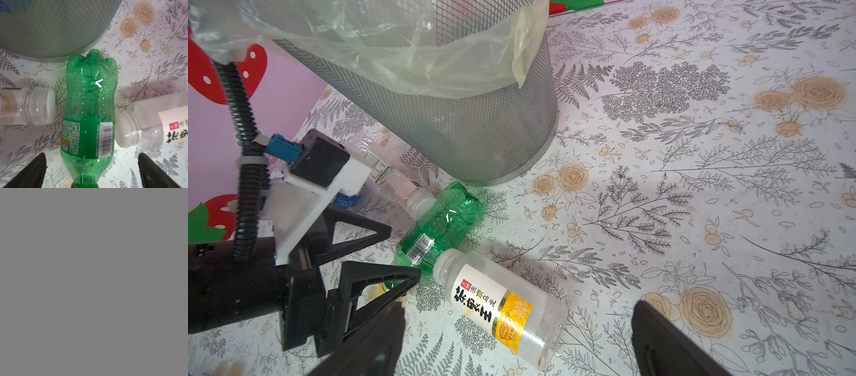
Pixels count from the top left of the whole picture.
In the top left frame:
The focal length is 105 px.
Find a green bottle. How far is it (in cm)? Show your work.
Location: (88, 100)
Edge pixels: (63, 117), (115, 120)
Apparent size = sqrt((115 - 63)**2 + (120 - 117)**2) = 52 px
Physical size ~ 5.4 cm
Depth = focal length * physical size / apparent size = 105 * 5.4 / 52 = 10.9 cm
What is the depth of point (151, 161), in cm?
8.0
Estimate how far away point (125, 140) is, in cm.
11.6
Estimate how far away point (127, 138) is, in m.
0.115
